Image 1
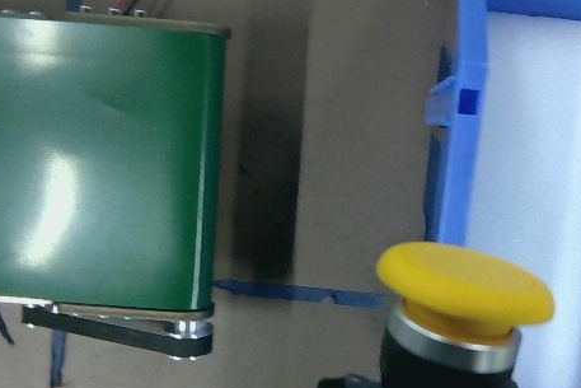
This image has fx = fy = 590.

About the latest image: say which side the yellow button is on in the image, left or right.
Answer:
right
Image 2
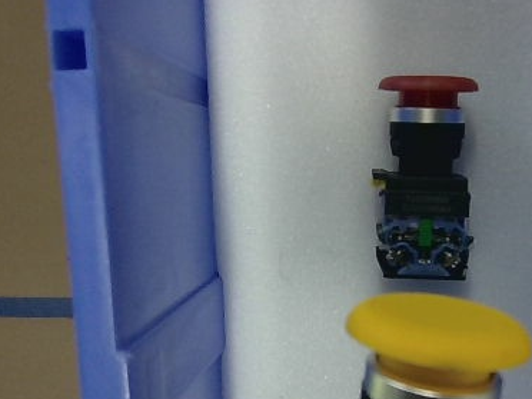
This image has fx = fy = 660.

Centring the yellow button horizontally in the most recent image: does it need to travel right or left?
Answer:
left
